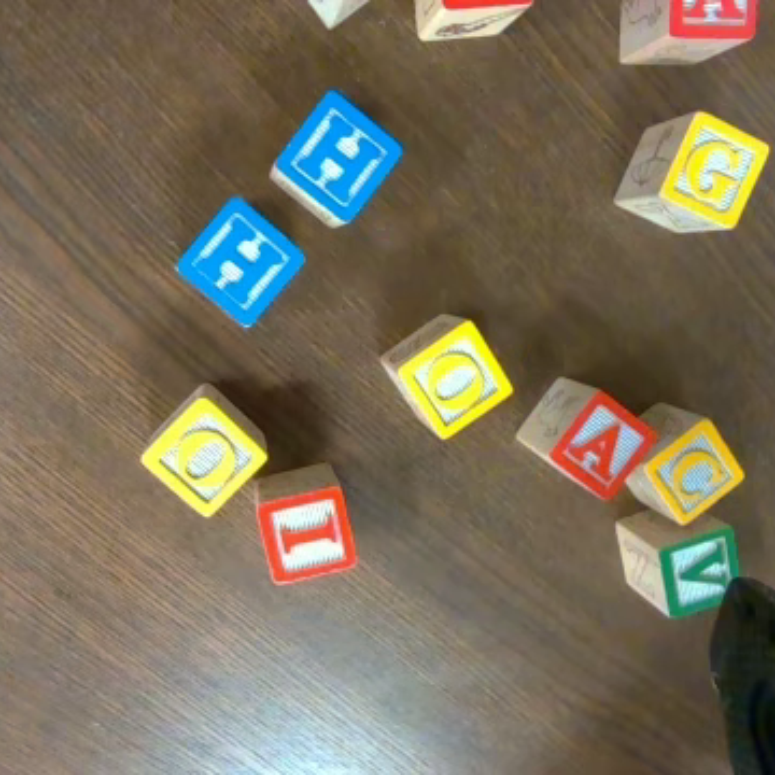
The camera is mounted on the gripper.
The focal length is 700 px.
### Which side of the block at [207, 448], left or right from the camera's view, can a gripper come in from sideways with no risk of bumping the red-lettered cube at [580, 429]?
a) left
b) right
a

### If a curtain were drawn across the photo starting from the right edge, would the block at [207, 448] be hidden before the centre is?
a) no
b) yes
a

